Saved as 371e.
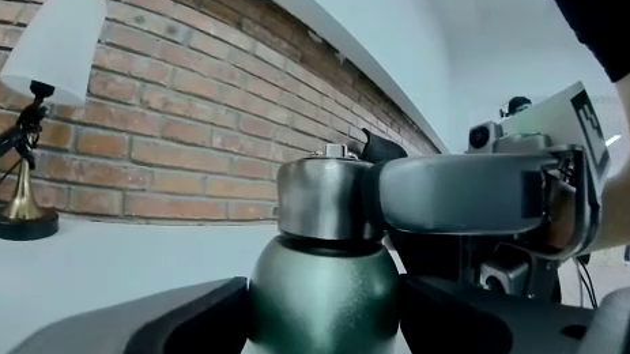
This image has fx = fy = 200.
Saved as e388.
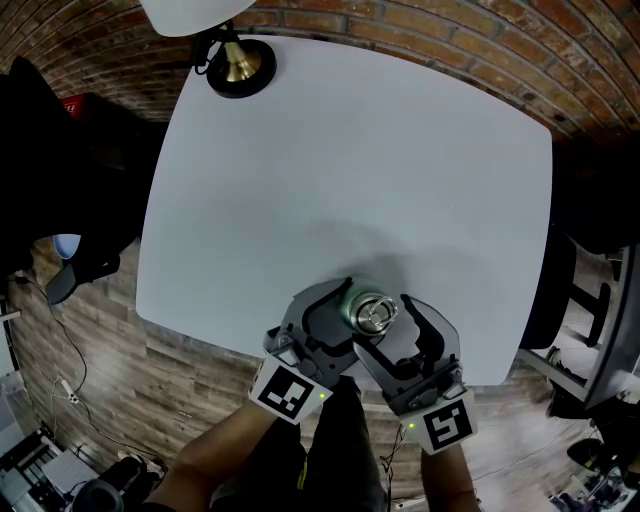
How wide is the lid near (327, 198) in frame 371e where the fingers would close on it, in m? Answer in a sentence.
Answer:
I'd put it at 0.036 metres.
